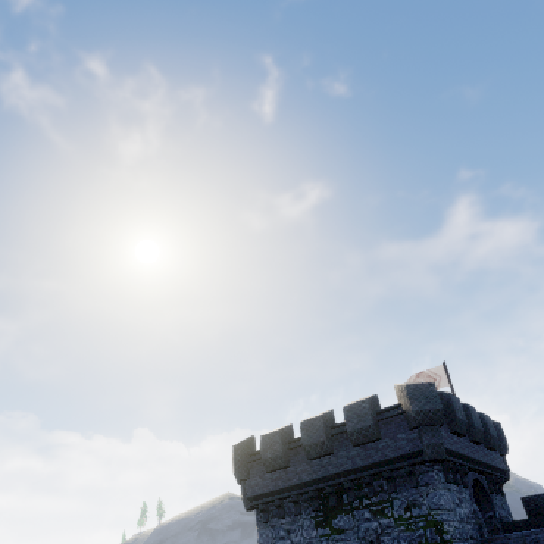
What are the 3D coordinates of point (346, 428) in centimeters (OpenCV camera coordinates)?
(338, 734, 2087)

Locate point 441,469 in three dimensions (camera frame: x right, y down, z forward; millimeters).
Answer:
(7140, 8506, 19122)

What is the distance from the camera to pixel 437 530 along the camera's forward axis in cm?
1766

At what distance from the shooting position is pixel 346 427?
822 inches

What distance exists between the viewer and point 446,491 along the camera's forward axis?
726 inches

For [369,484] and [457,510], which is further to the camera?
[369,484]

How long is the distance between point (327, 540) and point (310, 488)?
2251 millimetres

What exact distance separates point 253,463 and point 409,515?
27.9ft

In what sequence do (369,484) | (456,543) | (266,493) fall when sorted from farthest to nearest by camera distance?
(266,493) → (369,484) → (456,543)

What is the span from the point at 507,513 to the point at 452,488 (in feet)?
25.1

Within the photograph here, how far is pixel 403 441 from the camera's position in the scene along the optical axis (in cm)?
1948

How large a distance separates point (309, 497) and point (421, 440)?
6.16 m

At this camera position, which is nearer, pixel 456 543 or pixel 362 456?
pixel 456 543

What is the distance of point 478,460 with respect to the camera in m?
22.0

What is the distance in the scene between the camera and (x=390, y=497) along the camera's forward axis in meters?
19.3

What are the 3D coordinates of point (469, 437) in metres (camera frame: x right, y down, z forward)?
(9.66, 8.31, 22.33)

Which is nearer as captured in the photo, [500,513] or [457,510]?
[457,510]

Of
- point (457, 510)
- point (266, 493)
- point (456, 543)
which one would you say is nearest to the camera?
point (456, 543)

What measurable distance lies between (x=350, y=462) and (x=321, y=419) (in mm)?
2340

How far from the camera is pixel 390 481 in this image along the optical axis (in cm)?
1946

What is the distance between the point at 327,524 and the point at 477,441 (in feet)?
27.7

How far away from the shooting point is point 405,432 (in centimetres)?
1960

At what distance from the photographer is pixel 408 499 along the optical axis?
18.8 metres
